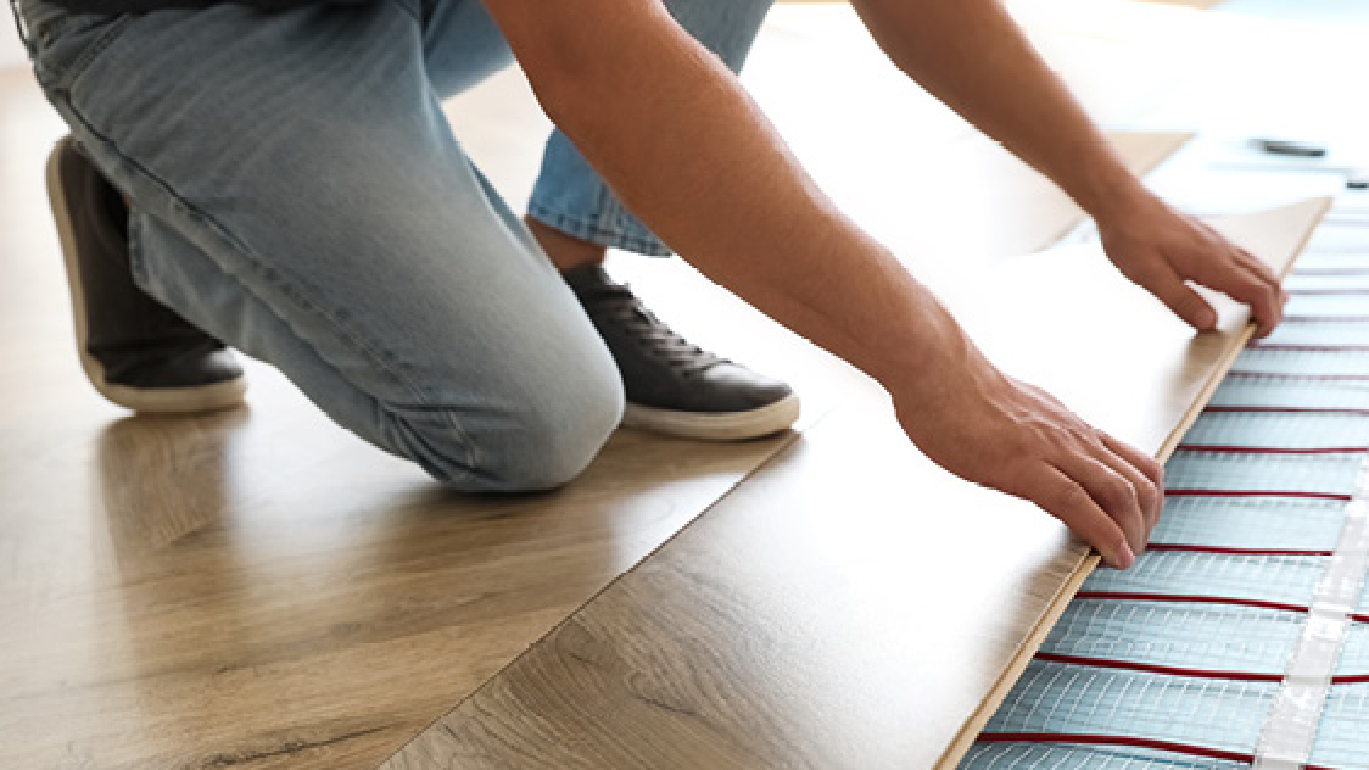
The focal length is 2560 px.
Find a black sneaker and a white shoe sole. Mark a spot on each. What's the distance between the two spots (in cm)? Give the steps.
Black sneaker: pixel (123, 310), depth ≈ 209.2 cm
White shoe sole: pixel (93, 366), depth ≈ 209.6 cm
Offset in the image plane ≈ 5.2 cm
Depth offset = 209.6 - 209.2 = 0.4 cm
Straight-line distance = √(offset in the image plane² + depth offset²) = √(5.2² + 0.4²) = 5.2 cm
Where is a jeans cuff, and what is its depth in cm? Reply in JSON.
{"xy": [600, 232], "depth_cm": 203.7}
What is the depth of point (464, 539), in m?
1.854
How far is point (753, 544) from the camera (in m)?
1.661
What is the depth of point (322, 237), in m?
1.807
